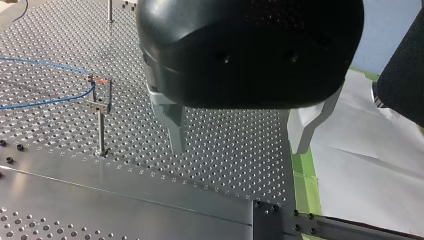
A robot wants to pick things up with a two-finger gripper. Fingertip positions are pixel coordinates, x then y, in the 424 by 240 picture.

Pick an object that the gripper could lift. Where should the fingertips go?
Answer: [[82, 88], [114, 86]]

